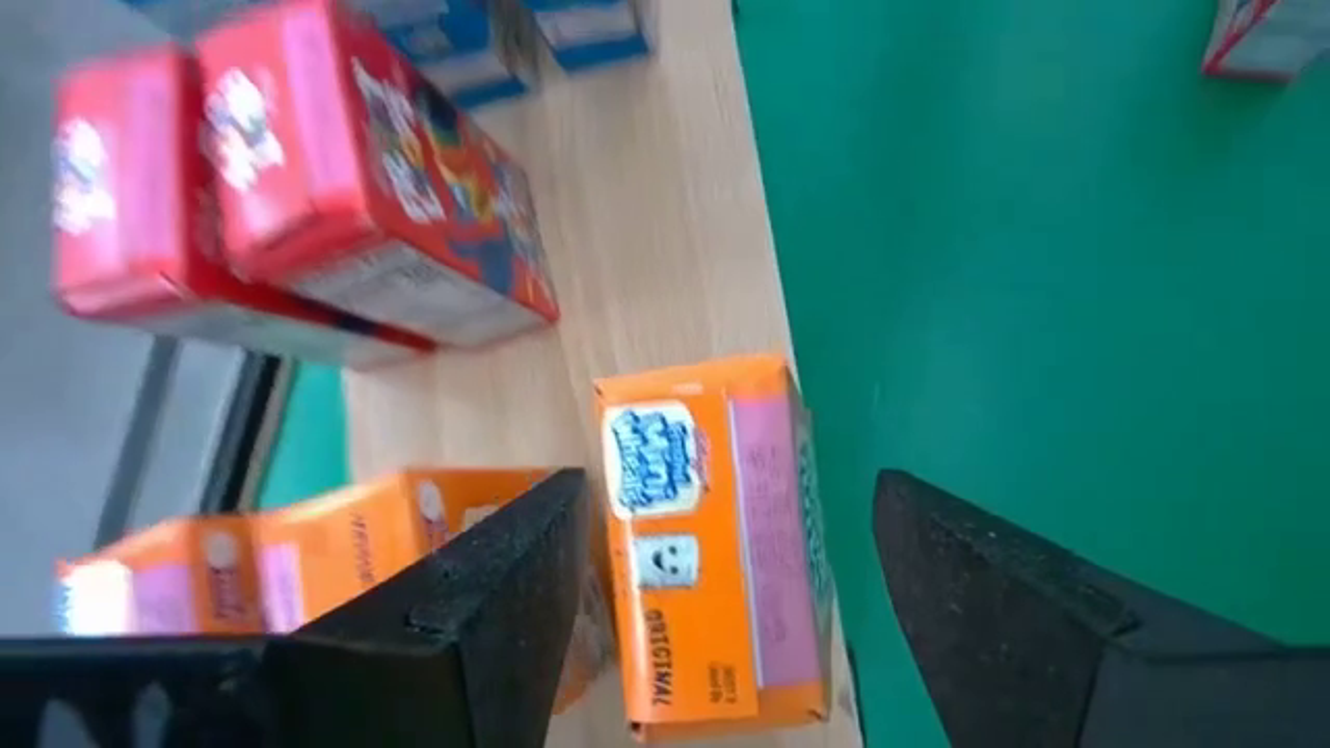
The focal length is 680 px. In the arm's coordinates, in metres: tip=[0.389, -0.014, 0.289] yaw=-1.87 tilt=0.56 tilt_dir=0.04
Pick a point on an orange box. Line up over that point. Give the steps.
Orange box: pixel (707, 528)
Where the gripper would land: (748, 498)
Error right in the picture ≈ -0.008 m
Error up in the picture ≈ -0.006 m
Picture right, in the arm's axes = (cos(yaw), sin(yaw)) = (cos(-1.87), sin(-1.87)) = (-0.295, -0.956)
Picture up, in the arm's axes = (-sin(yaw), cos(yaw)) = (0.956, -0.295)
Move = error right · picture right + error up · picture up = -0.008 · (-0.295, -0.956) + (-0.006) · (0.956, -0.295) = (-0.003, 0.009) m
Target = tip + move = (0.389, -0.014) + (-0.003, 0.009) = (0.386, -0.005) m
Length of the move = √((-0.003)² + 0.009²) = 0.009 m
Lined up before moving (within 0.02 m)? 0.009 < 0.02, so yes
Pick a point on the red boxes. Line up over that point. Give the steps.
Red boxes: pixel (312, 188)
Where the gripper would land: (748, 498)
Error right in the picture ≈ -0.105 m
Error up in the picture ≈ 0.076 m
Picture right, in the arm's axes = (cos(yaw), sin(yaw)) = (cos(-1.87), sin(-1.87)) = (-0.295, -0.956)
Picture up, in the arm's axes = (-sin(yaw), cos(yaw)) = (0.956, -0.295)
Move = error right · picture right + error up · picture up = -0.105 · (-0.295, -0.956) + 0.076 · (0.956, -0.295) = (0.104, 0.078) m
Target = tip + move = (0.389, -0.014) + (0.104, 0.078) = (0.493, 0.064) m
Length of the move = √(0.104² + 0.078²) = 0.130 m
Lined up before moving (within 0.02 m)? 0.130 ≥ 0.02, so no
